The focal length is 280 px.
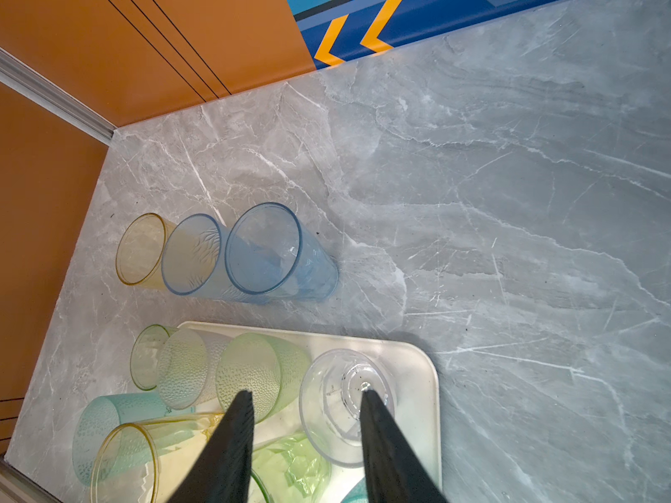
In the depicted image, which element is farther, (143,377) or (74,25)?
(74,25)

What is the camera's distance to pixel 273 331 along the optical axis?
37.2 centimetres

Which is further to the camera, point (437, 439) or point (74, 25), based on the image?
point (74, 25)

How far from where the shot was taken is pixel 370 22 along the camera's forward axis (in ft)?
1.423

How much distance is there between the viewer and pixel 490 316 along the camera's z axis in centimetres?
30.9

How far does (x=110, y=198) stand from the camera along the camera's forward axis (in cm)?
60.5

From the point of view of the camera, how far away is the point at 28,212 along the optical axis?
569mm

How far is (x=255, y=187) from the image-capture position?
1.523 feet

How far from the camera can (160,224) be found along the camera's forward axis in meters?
0.324

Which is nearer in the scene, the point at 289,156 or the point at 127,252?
the point at 127,252

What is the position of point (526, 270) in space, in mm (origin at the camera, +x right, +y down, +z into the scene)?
(193, 18, 309)

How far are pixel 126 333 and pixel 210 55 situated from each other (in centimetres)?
50.1

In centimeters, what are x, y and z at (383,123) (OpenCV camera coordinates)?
(6.7, -17.3, 41.2)

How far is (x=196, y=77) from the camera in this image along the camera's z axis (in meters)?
0.548

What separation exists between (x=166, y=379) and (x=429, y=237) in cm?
33.5

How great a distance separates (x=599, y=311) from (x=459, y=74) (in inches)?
12.05

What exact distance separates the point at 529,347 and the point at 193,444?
0.341 metres

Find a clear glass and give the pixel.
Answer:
(344, 400)
